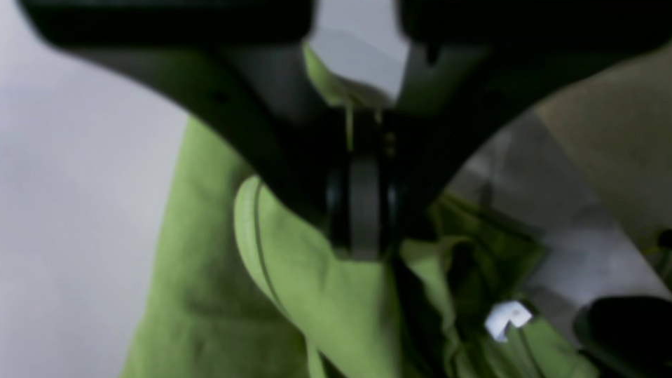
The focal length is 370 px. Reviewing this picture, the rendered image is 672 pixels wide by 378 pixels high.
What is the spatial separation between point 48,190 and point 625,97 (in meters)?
1.42

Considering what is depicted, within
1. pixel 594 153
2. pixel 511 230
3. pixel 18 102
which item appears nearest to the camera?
pixel 18 102

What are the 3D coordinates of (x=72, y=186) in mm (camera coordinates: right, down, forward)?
(-114, -1, 170)

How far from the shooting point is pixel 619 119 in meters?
1.14

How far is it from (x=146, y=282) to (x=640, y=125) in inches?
57.11

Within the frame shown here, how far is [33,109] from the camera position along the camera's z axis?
16.3cm

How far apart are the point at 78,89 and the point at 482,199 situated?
0.684 ft

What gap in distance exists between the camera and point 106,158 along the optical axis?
0.17 m

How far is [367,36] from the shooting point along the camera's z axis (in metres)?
0.19

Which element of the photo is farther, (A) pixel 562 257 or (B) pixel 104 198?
(A) pixel 562 257

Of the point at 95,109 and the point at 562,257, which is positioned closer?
the point at 95,109

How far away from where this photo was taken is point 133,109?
171 mm

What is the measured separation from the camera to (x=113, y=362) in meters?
0.18

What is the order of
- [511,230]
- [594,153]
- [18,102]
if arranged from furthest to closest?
[594,153]
[511,230]
[18,102]

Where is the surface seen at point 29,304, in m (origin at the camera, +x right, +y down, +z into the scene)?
(-0.136, 0.051, 0.173)

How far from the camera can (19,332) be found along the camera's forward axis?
0.17 m

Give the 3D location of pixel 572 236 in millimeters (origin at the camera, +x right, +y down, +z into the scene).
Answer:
(155, 31, 240)

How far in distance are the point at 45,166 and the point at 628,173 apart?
145.8 cm

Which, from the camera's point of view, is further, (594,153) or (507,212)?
(594,153)

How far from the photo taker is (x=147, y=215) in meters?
0.18

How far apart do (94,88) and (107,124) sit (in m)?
0.01

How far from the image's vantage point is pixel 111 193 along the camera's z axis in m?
0.17

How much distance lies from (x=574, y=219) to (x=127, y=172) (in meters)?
0.26
